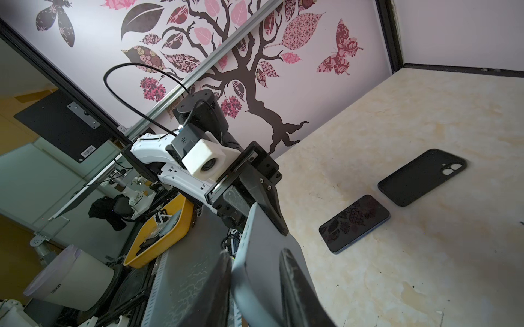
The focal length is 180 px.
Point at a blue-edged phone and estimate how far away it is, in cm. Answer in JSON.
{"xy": [366, 214], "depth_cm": 41.0}
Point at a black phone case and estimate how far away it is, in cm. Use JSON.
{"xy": [419, 176], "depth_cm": 40.3}
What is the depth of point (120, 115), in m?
0.689
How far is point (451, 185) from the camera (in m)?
0.362
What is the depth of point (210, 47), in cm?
64.0
